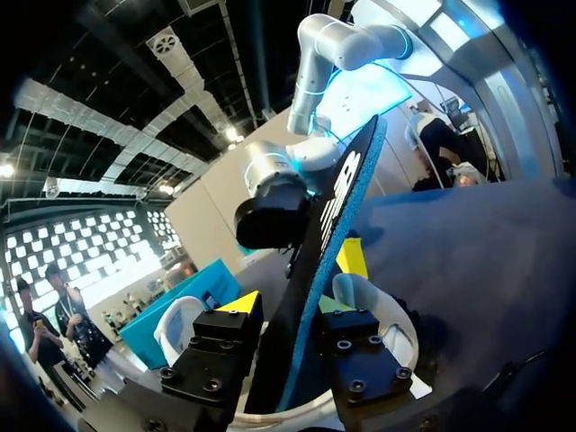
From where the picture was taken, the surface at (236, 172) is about 2.30 m away.
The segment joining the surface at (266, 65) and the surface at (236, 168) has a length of 4.28 m.
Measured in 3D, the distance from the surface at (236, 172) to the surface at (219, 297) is 2.05 m.
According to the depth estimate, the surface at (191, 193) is 2.41 m from the camera.
